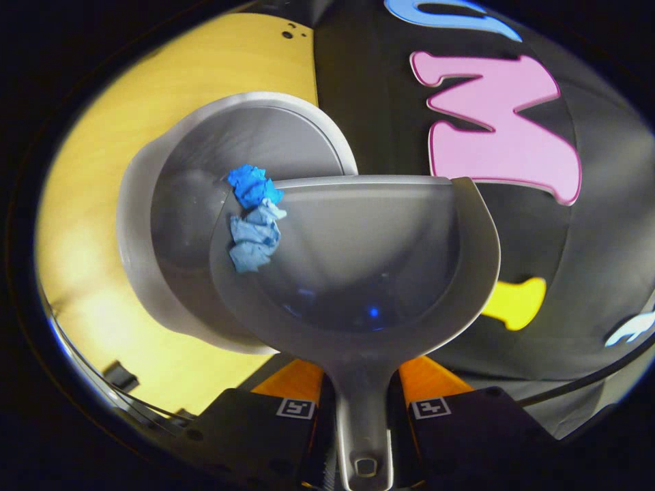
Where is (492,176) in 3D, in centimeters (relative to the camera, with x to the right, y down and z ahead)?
(28.4, -14.2, 28.4)

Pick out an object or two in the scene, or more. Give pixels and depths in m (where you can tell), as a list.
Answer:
- grey dustpan (370, 273): 0.158 m
- wooden desktop (96, 176)
- white garbage bin (144, 273)

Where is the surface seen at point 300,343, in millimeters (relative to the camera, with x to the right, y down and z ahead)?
(-18, 68, 122)

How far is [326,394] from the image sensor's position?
0.248 feet

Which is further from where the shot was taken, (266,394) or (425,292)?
(425,292)

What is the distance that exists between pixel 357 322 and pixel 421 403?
0.091 m

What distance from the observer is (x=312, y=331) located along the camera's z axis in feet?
0.472

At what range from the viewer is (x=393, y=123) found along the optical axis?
0.382 m

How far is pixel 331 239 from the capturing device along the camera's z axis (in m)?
0.164

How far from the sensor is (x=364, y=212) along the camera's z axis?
162mm

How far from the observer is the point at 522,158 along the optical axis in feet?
0.741

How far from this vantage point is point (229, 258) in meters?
0.151

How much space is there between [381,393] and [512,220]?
0.386m

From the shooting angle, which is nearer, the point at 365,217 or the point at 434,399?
the point at 434,399

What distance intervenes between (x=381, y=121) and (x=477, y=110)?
0.700 ft

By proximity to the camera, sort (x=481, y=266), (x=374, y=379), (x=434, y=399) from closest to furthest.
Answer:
(x=434, y=399)
(x=374, y=379)
(x=481, y=266)

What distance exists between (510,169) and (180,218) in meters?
0.487

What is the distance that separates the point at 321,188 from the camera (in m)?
0.168
